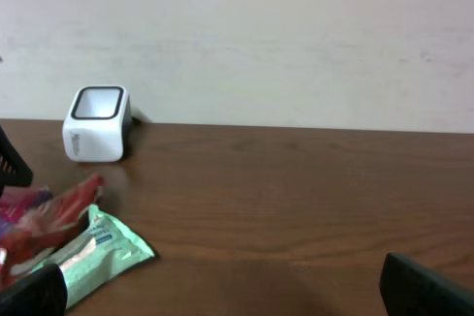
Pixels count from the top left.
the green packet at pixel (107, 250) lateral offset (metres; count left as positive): 0.096
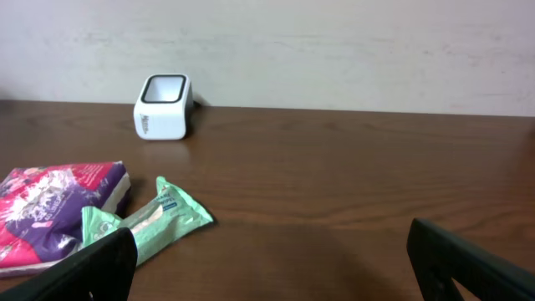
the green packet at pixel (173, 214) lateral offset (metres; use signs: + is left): 0.095
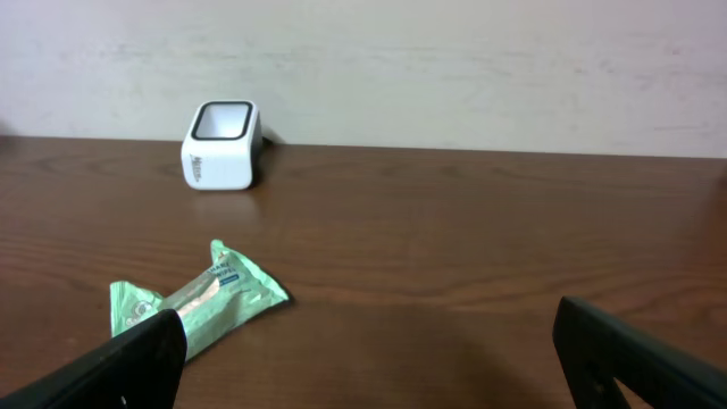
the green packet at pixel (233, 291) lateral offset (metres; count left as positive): 0.096
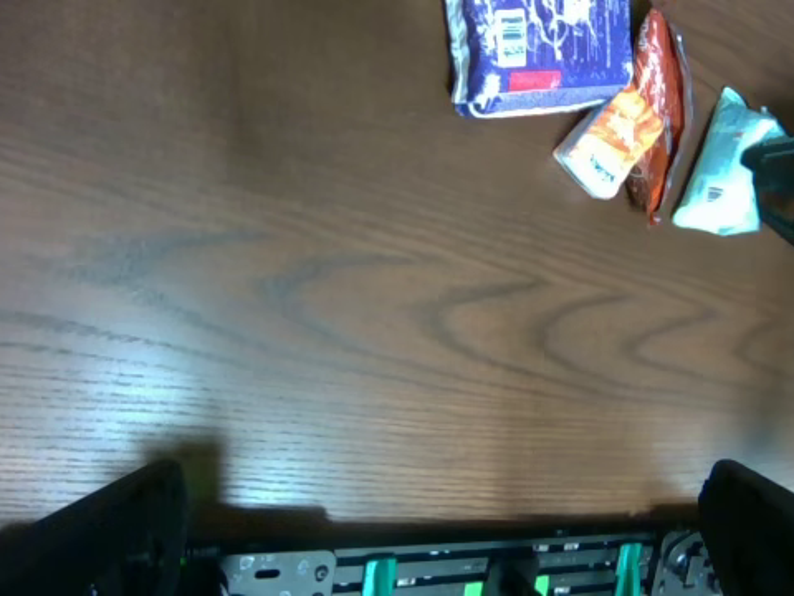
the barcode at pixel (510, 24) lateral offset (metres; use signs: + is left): -0.044
